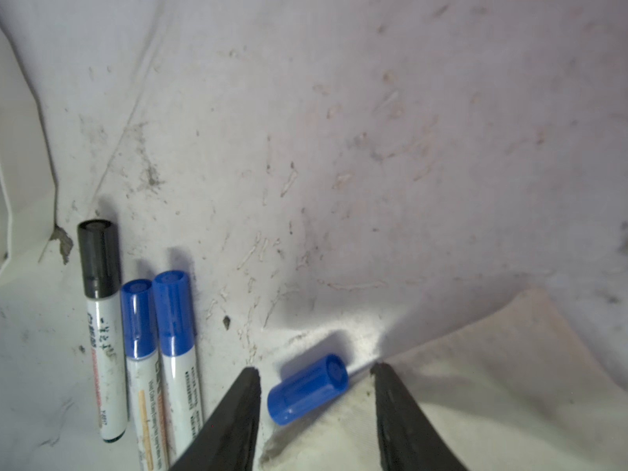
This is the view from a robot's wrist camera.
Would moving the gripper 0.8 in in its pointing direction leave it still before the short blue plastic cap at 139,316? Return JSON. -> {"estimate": true}
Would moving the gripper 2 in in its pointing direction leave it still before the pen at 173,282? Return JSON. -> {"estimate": false}
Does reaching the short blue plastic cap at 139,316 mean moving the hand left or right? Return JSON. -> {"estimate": "left"}
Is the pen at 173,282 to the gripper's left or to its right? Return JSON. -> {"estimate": "left"}
